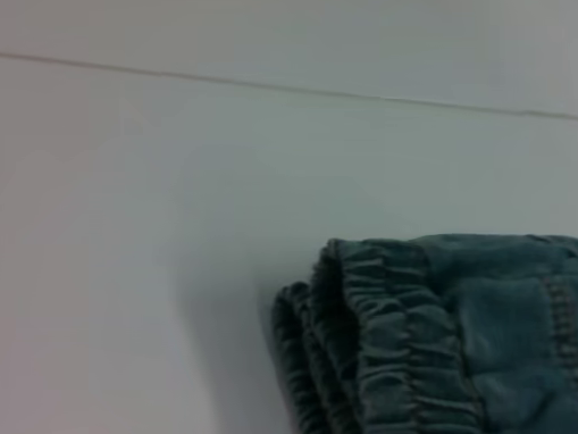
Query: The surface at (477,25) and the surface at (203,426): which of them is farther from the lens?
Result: the surface at (477,25)
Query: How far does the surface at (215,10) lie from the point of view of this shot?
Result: 42.6 cm
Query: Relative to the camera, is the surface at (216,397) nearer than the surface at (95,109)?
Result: yes
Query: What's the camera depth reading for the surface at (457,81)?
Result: 46.2 cm
